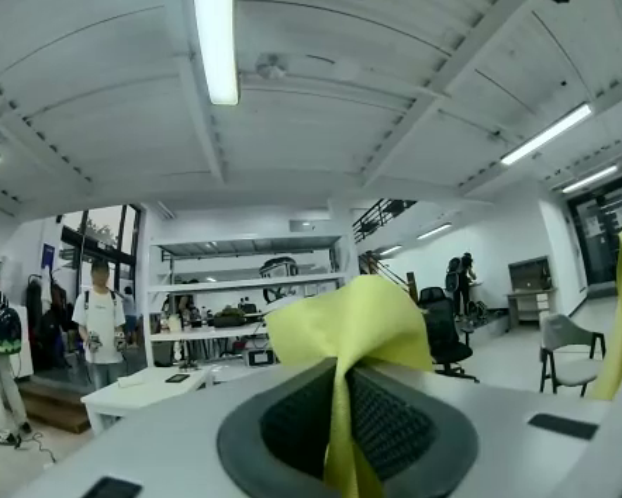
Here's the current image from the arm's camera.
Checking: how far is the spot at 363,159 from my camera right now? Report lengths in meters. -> 2.596
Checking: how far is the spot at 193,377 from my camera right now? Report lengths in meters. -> 1.263
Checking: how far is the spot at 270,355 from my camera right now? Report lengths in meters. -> 1.882
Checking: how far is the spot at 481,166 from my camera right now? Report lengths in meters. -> 2.626
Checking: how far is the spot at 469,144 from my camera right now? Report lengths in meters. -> 2.162
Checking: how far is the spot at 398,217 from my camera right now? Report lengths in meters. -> 5.285
